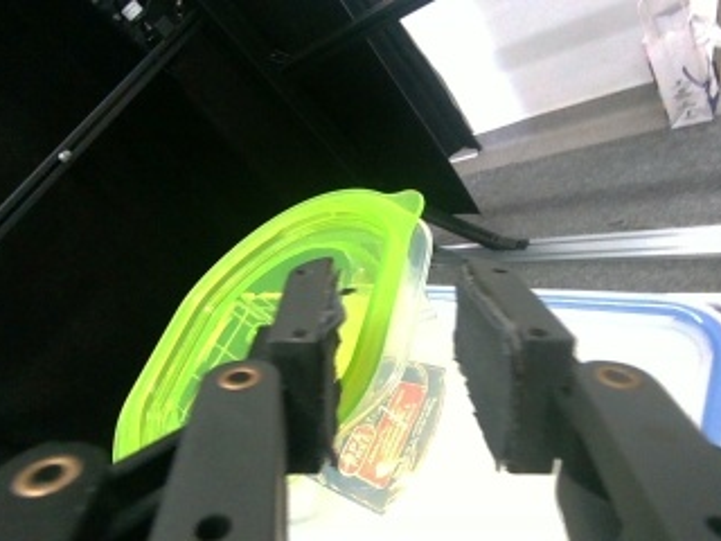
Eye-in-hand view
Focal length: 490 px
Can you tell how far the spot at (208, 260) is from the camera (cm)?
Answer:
127.3 centimetres
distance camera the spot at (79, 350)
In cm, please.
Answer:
106.5 centimetres
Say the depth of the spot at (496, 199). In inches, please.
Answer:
64.0 inches
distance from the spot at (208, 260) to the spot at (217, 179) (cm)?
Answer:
21.5 centimetres
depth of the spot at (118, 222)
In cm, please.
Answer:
111.0 centimetres
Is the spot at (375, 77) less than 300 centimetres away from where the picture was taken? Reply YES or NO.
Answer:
YES
